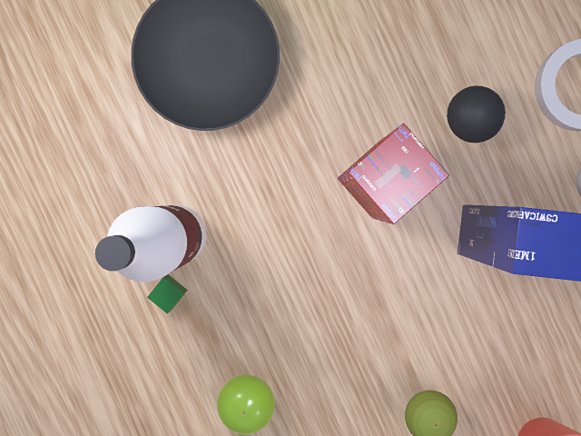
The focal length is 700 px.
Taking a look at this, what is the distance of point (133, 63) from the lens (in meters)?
0.836

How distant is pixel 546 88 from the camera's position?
2.799 ft

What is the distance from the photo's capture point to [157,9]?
2.765ft

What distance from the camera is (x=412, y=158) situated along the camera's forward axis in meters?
0.673

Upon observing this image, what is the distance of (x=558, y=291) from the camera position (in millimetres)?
884

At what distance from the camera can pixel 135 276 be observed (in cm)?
68.8

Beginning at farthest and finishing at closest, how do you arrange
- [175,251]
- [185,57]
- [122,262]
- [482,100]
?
[185,57] > [482,100] > [175,251] > [122,262]

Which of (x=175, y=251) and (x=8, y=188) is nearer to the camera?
(x=175, y=251)

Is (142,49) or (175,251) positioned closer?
(175,251)

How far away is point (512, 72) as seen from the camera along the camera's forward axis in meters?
0.877

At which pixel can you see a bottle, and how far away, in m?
(152,242), 0.659 m

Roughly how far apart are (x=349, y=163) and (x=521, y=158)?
0.709 ft

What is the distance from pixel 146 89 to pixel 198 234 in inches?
7.46

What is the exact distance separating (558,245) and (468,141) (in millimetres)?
229

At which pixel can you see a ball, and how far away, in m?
(476, 113), 0.812 m

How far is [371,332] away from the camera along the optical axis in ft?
2.917

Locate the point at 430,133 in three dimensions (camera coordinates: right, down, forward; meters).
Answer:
(0.177, -0.106, 0.881)

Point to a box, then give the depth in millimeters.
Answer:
(393, 176), 674 millimeters

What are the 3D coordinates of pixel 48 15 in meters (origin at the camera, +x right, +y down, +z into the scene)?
(-0.307, -0.256, 0.885)

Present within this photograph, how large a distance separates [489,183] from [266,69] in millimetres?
315

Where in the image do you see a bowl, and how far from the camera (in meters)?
[205, 61], 0.879 meters
